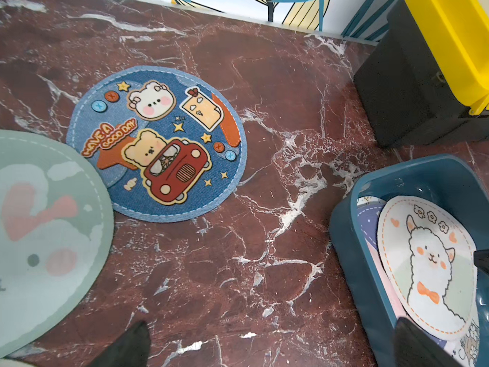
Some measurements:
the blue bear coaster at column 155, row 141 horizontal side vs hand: left
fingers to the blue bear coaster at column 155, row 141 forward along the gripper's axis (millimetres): 201
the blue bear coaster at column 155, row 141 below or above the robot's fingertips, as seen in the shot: above
